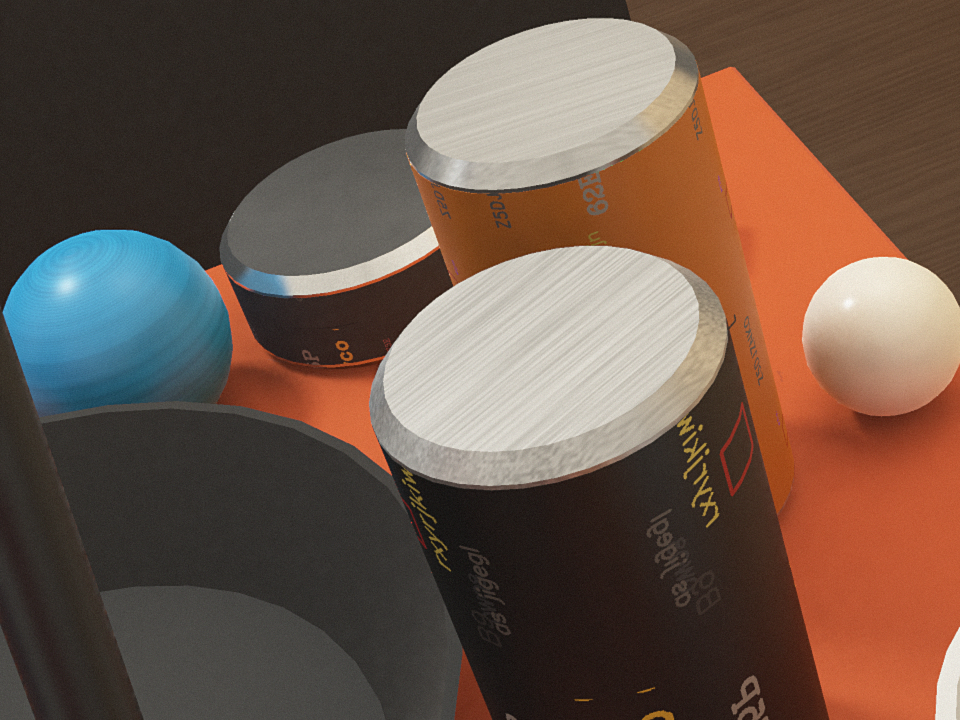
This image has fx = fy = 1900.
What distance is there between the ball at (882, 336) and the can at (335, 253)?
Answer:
0.171m
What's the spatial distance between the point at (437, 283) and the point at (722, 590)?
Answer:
0.229m
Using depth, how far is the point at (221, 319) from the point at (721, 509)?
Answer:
0.243m
